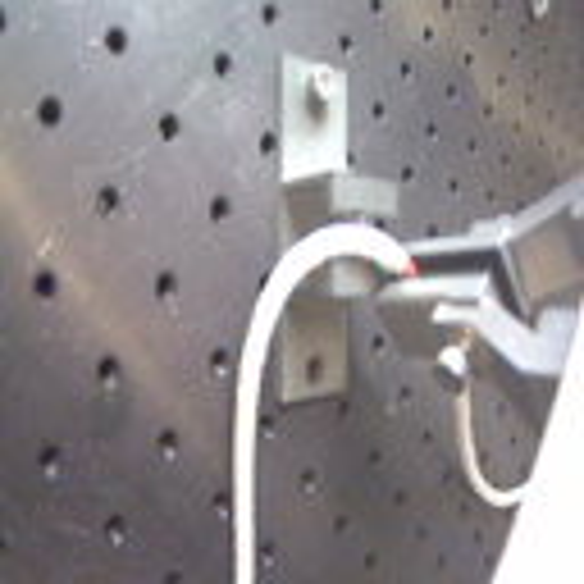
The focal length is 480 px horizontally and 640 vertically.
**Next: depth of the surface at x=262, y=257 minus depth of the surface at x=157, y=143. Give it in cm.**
2.2 cm

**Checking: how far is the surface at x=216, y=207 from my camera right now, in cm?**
14.9 cm

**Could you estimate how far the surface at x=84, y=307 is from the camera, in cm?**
11.6 cm

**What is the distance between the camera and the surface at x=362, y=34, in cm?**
17.5 cm

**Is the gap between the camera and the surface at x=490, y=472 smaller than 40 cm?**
yes

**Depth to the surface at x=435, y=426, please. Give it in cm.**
20.7 cm

